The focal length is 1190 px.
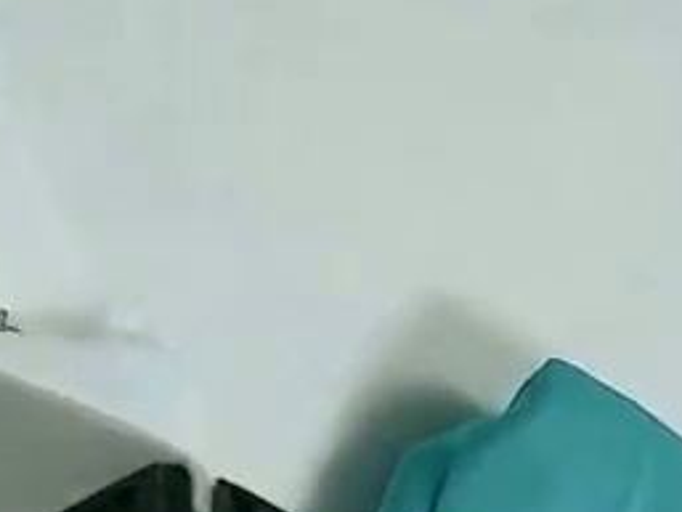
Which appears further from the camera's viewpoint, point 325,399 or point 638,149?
point 638,149

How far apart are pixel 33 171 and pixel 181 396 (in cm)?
5.0

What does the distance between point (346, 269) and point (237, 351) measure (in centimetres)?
3.1

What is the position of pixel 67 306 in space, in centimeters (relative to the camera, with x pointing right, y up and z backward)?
(-4.9, -0.9, -21.3)

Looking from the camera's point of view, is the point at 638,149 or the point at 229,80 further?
the point at 638,149

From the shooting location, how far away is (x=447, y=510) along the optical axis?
21.6cm

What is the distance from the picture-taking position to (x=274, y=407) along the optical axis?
230 millimetres

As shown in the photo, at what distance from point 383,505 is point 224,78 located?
0.295 ft

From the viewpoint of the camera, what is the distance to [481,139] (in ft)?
0.888

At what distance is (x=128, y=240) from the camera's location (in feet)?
0.729

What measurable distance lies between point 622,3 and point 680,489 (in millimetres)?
125

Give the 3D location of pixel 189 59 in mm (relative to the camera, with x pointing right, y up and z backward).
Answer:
(-30, 39, -238)

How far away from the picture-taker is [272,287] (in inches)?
9.27

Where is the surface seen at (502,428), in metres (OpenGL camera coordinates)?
(0.030, -0.032, -0.224)

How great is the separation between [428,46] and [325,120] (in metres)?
0.034

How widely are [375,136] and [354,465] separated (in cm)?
7.0

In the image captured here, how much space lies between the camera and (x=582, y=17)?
294 millimetres

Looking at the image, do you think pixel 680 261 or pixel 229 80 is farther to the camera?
pixel 680 261

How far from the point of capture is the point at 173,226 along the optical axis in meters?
0.228

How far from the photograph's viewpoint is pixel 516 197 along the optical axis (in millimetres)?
272

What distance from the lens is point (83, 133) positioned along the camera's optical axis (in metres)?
0.223
